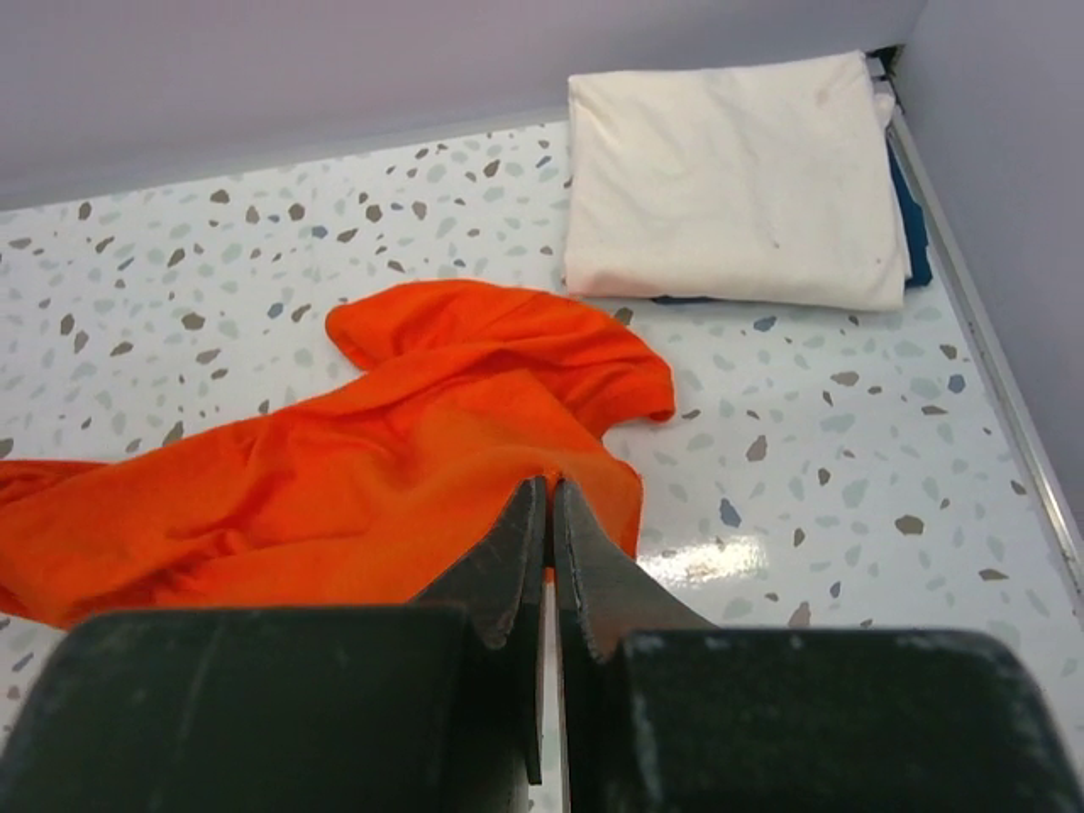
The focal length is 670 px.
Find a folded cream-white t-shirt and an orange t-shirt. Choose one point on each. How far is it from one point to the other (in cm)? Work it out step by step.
Folded cream-white t-shirt: pixel (729, 178), depth ~ 50.5 cm
Orange t-shirt: pixel (375, 459), depth ~ 46.4 cm
Gap in the image plane ~ 33.3 cm
Depth gap = 50.5 - 46.4 = 4.1 cm
Total distance = sqrt(gap in the image plane**2 + depth gap**2) = sqrt(33.3**2 + 4.1**2) = 33.6 cm
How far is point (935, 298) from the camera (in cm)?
51.7
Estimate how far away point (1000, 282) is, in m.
0.522
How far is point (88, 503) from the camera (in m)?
0.449
